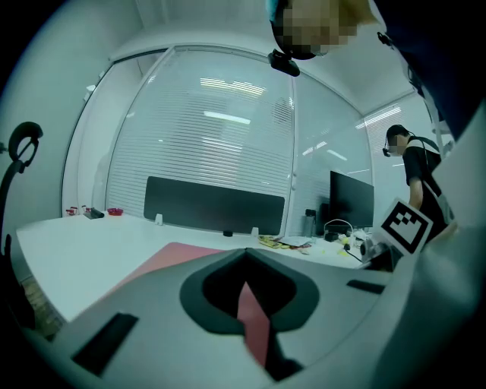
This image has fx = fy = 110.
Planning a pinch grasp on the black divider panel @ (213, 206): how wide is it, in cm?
Maybe 23.3 centimetres.

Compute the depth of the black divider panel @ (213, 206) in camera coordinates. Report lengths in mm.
Approximately 589 millimetres.

